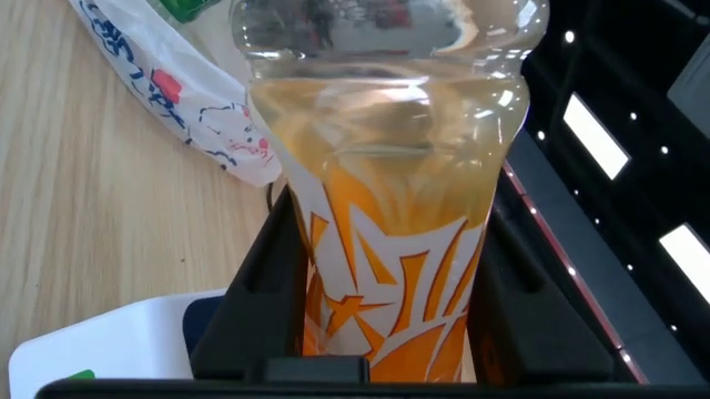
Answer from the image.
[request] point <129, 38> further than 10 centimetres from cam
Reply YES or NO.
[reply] YES
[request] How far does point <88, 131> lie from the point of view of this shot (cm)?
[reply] 23.0 centimetres
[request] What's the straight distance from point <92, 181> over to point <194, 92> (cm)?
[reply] 10.4 centimetres
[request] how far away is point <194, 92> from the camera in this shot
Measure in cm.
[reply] 28.3 centimetres
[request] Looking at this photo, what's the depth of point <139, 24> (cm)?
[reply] 25.0 centimetres
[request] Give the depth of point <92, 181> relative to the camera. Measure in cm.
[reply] 21.6 centimetres
